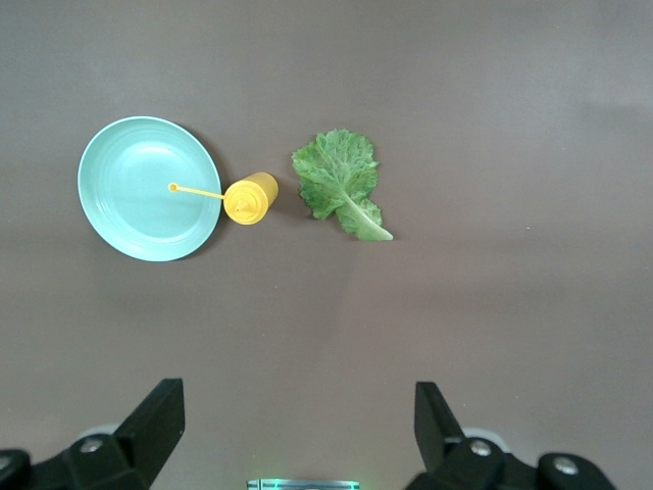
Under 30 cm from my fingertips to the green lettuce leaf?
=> No
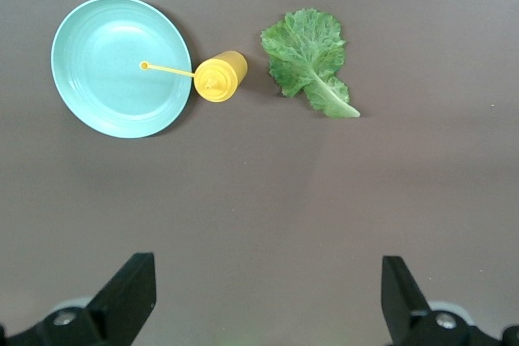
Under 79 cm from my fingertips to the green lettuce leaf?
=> Yes
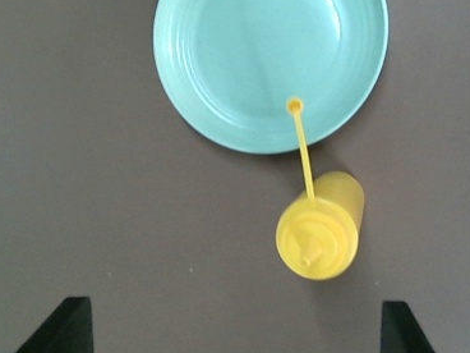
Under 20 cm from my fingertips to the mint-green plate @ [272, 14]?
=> No
